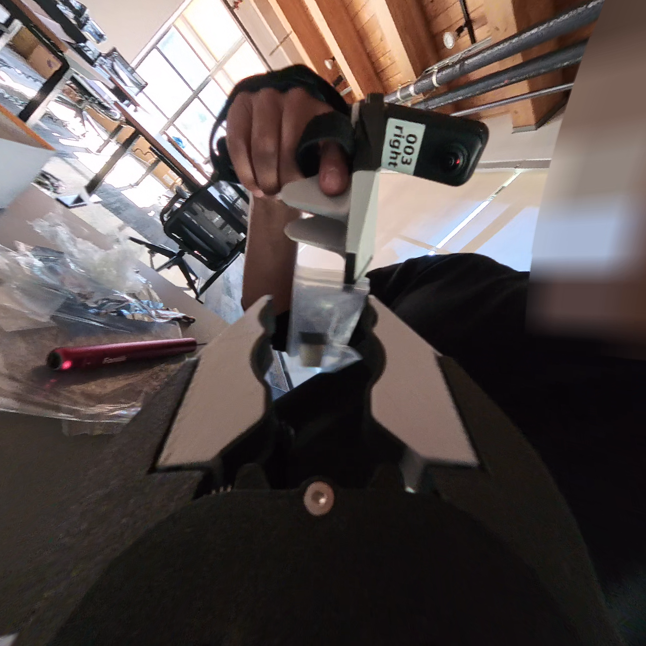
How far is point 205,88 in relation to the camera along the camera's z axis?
4.742 m

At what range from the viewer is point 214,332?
0.476 m

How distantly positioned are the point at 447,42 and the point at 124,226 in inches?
130.77

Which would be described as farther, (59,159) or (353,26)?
(353,26)

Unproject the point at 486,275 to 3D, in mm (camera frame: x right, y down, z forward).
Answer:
(199, -58, 330)

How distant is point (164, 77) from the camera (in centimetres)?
454.4

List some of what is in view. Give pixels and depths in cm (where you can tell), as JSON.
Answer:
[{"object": "clear plastic bag", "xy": [325, 315]}, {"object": "table", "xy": [86, 489], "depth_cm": 5.6}, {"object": "red pen", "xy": [121, 353], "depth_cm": 25.3}]

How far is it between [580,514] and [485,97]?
378.8 cm

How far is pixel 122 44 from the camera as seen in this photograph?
13.667 ft

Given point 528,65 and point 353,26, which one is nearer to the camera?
point 528,65

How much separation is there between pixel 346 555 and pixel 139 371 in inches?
11.74

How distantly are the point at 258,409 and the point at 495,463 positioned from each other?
5.8 centimetres

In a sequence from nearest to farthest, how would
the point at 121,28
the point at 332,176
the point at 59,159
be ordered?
the point at 332,176 → the point at 59,159 → the point at 121,28

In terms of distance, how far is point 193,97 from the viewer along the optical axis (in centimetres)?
476.0

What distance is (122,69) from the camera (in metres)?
3.169

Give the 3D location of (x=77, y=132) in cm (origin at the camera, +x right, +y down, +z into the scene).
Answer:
(-276.9, -214.7, 305.3)

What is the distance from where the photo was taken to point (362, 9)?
10.716 ft

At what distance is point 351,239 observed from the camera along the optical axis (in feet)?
0.475
